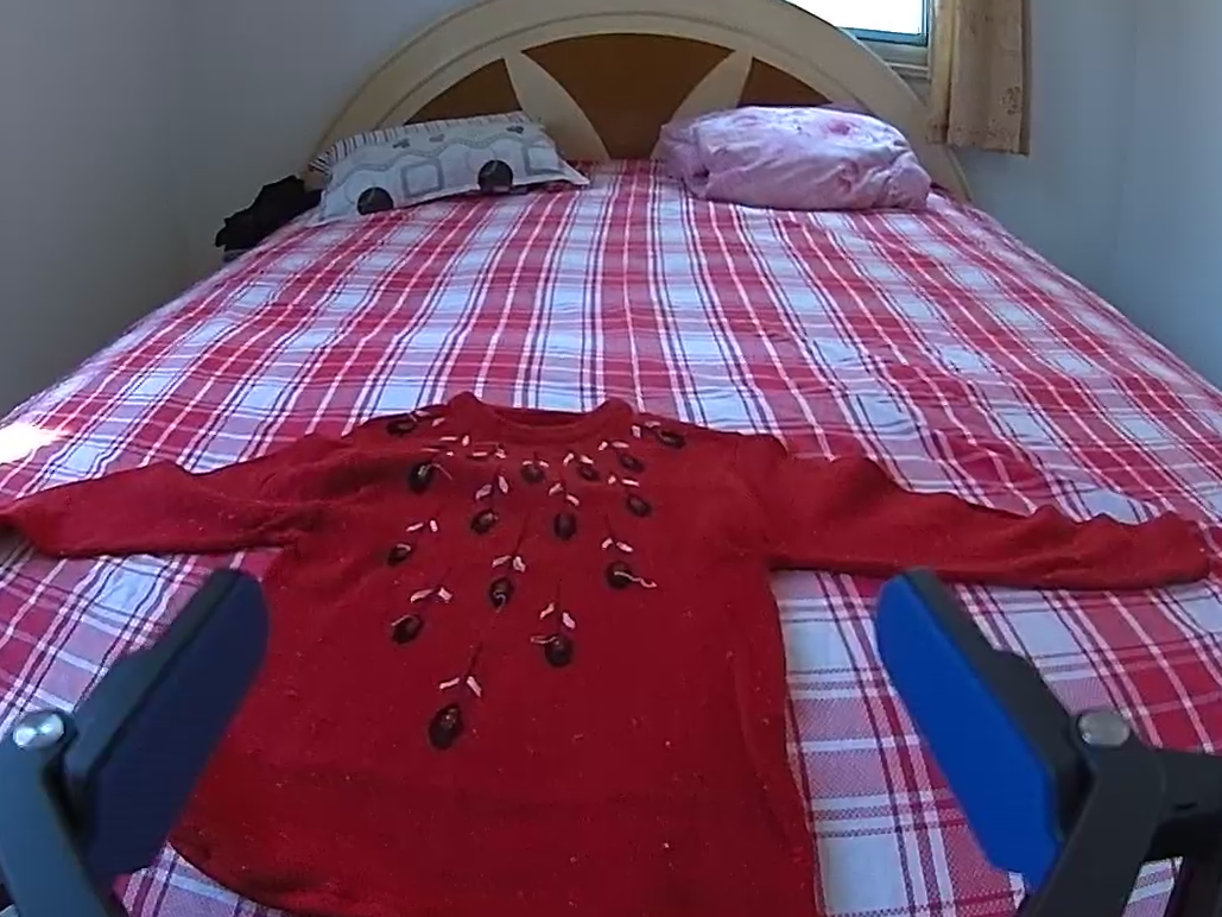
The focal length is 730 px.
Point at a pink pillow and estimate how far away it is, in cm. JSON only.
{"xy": [796, 159], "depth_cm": 148.8}
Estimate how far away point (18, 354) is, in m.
1.448
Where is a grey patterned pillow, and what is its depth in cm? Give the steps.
Location: (406, 165)
Edge pixels: (330, 177), (555, 147)
Apparent size = sqrt((555 - 330)^2 + (177 - 147)^2) = 227 px
Actual size: about 52.5 cm
Depth = focal length * actual size / apparent size = 730 * 52.5 / 227 = 168.8 cm
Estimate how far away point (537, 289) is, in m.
1.057
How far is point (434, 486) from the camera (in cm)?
60.0
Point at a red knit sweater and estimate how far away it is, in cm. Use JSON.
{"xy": [505, 744], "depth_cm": 36.7}
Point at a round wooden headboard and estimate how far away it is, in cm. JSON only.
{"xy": [603, 52], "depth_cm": 185.9}
